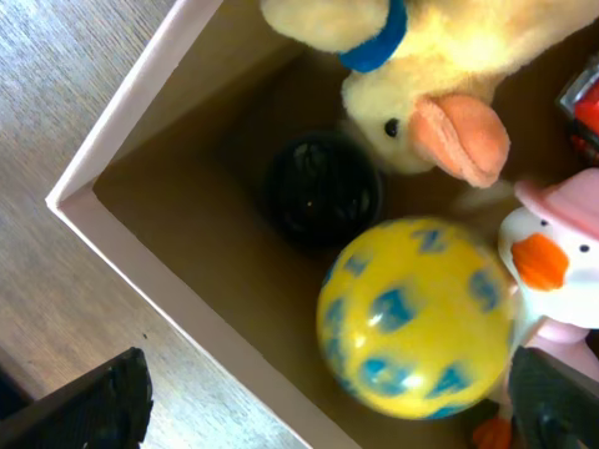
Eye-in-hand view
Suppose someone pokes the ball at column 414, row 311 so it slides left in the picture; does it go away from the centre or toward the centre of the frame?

Toward the centre

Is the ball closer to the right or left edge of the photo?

Right

